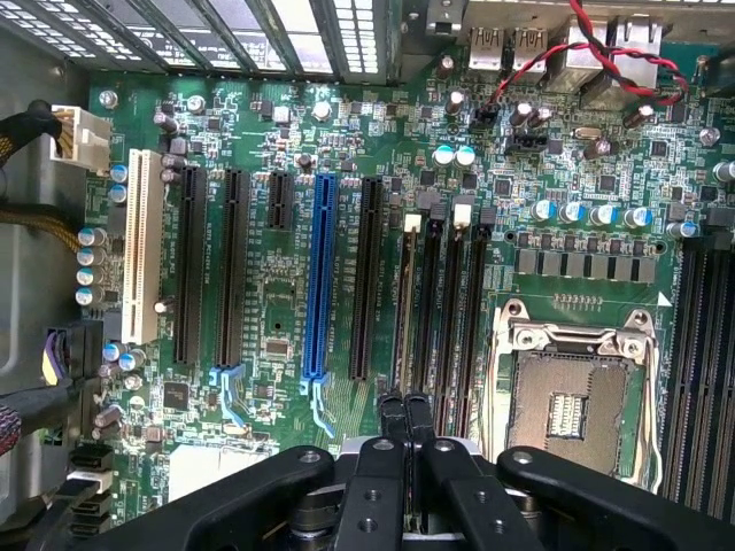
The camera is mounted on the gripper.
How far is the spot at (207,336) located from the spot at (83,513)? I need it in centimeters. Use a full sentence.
The distance from the spot at (207,336) to the spot at (83,513) is 10.4 centimetres.

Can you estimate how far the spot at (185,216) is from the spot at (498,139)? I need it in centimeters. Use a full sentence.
The distance from the spot at (498,139) to the spot at (185,216) is 14.3 centimetres.

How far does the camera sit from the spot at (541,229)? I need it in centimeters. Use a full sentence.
The distance between the lens and the spot at (541,229) is 20.1 centimetres.

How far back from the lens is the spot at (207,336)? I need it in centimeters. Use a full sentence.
The distance from the camera to the spot at (207,336) is 21.2 centimetres.

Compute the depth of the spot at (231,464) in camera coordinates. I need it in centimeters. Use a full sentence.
The photo places the spot at (231,464) at a depth of 20.8 centimetres.

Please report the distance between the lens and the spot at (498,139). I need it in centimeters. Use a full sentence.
The spot at (498,139) lies at roughly 20.0 centimetres from the camera.

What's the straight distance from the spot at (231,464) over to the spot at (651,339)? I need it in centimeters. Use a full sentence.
The spot at (231,464) and the spot at (651,339) sit about 19.7 centimetres from each other.

